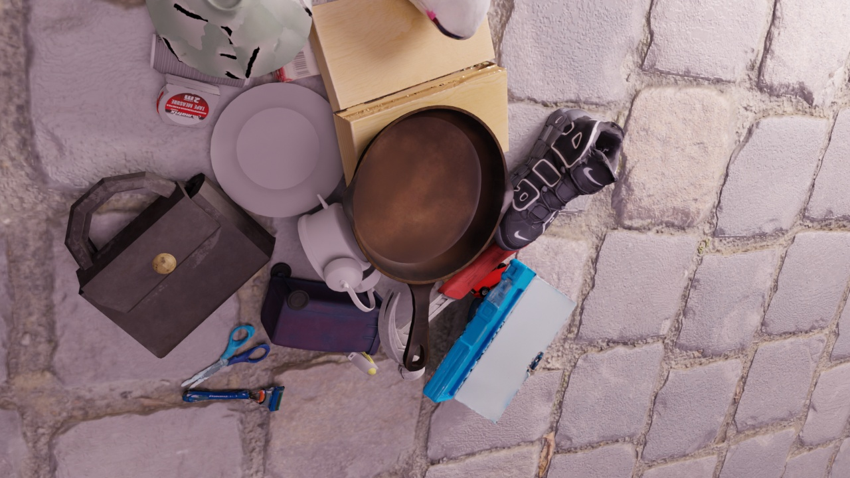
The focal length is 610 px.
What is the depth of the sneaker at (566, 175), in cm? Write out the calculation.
Edge pixels: (599, 120), (516, 250)
True size across the view ≈ 22.6 cm
Size in pixels = √((599 − 516)² + (250 − 120)²) = 154 px
Depth = focal length × true size ÷ size in pixels = 610 × 22.6 ÷ 154 = 89.5 cm
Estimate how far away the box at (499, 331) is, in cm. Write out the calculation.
Edge pixels: (529, 267), (439, 402)
True size across the view ≈ 25.5 cm
Size in pixels = √((529 − 439)² + (402 − 267)²) = 162 px
Depth = focal length × true size ÷ size in pixels = 610 × 25.5 ÷ 162 = 96.0 cm
